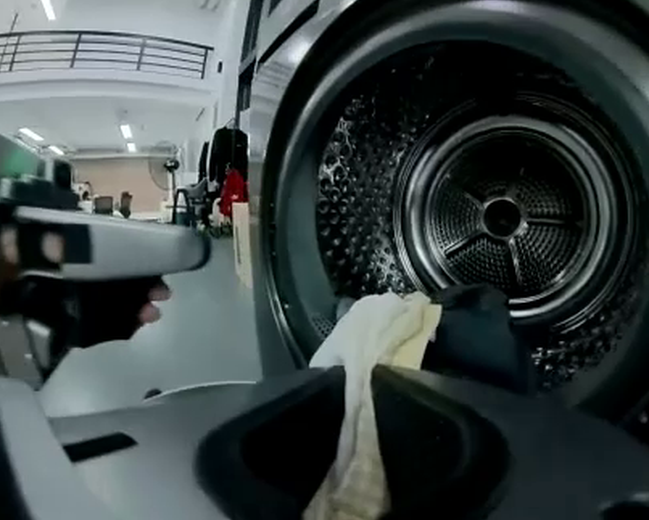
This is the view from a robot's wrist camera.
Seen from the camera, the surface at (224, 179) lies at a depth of 2888mm.
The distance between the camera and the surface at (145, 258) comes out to 115mm.
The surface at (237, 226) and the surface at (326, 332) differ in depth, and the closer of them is the surface at (326, 332).
